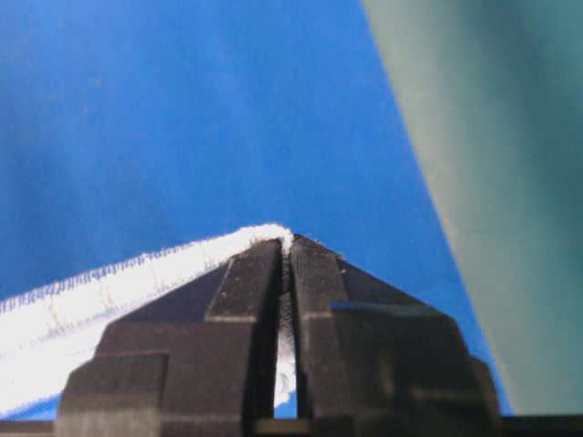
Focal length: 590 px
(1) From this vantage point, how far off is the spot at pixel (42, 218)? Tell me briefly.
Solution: About 0.298 m from the camera.
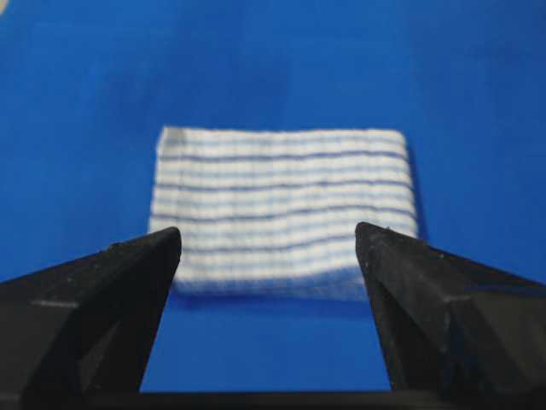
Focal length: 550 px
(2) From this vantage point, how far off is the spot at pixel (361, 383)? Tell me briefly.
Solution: About 0.326 m from the camera.
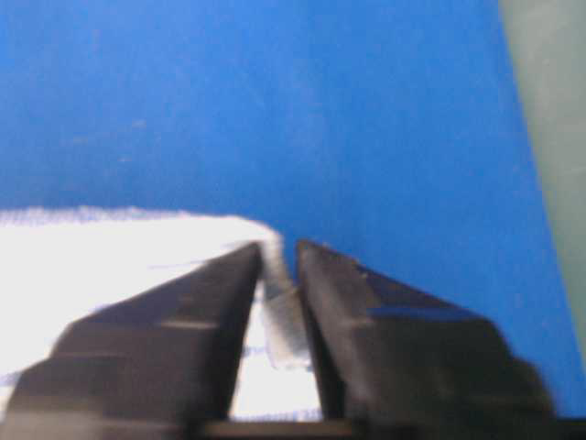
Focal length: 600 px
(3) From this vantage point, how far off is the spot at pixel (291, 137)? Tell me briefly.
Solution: About 0.254 m from the camera.
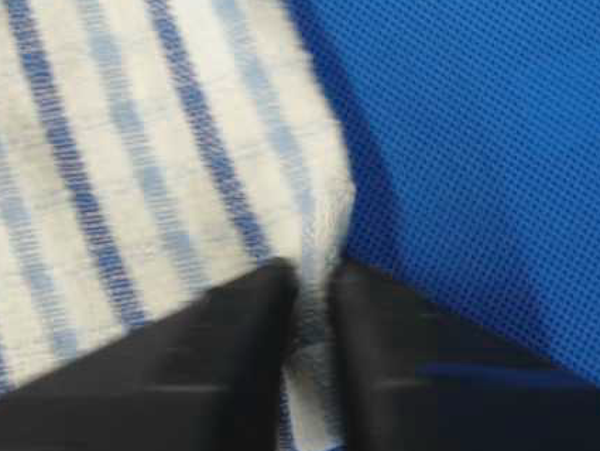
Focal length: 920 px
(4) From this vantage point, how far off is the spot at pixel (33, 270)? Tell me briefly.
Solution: About 0.173 m from the camera.
